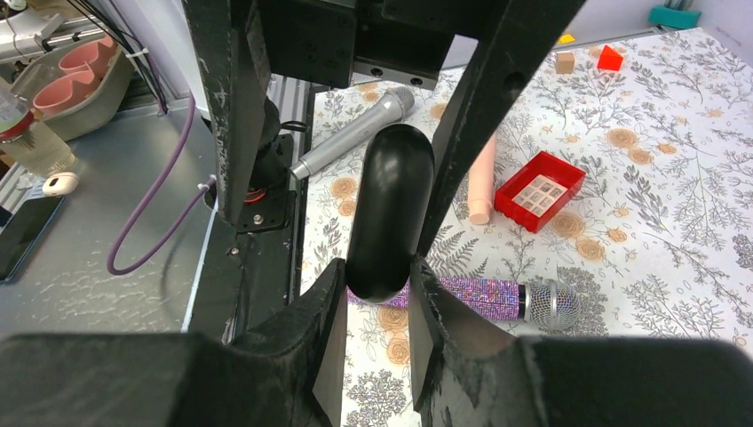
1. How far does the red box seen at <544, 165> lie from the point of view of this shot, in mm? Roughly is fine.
Looks like 508 mm.
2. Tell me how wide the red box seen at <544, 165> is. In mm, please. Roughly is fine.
About 71 mm.
